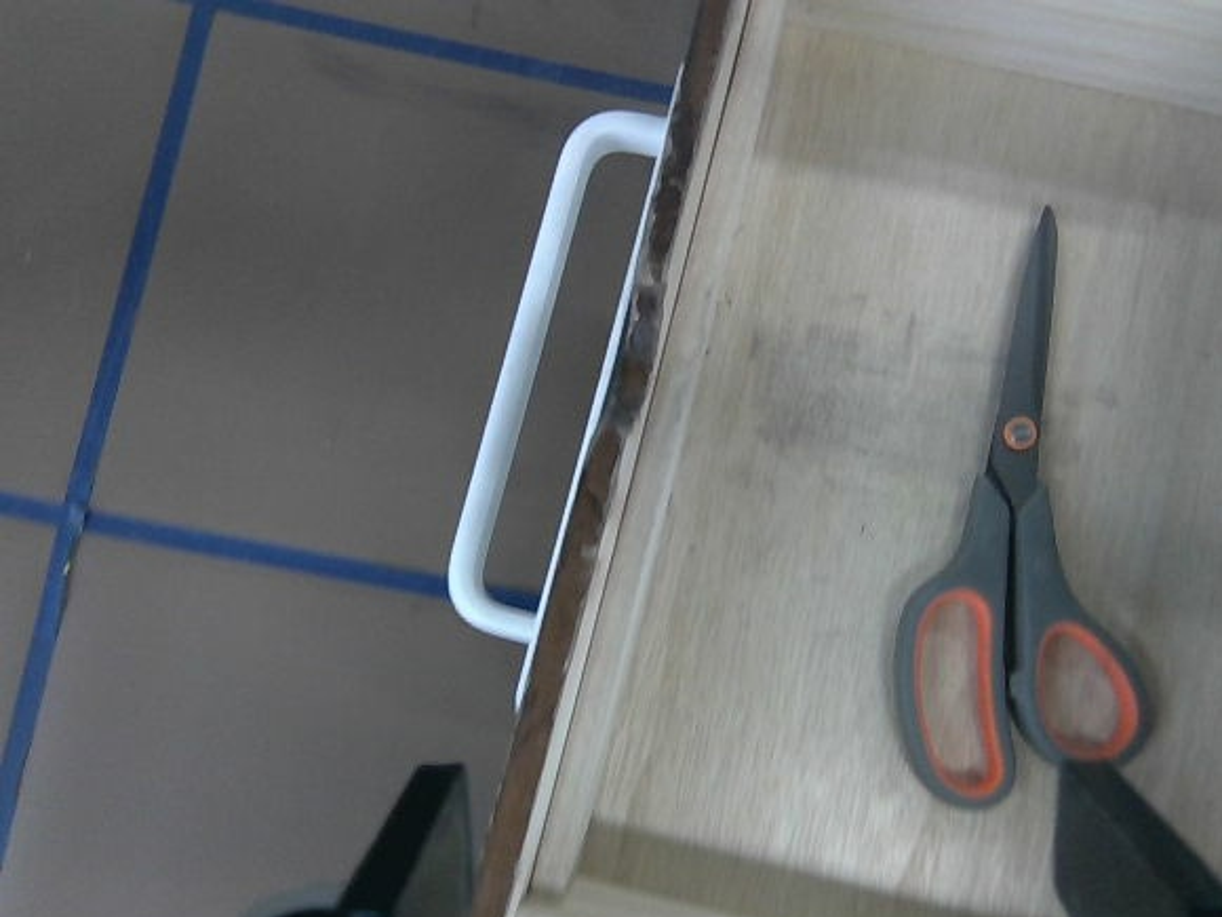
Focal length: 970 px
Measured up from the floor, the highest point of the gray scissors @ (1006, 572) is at 13 centimetres.
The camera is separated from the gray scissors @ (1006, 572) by 31 centimetres.
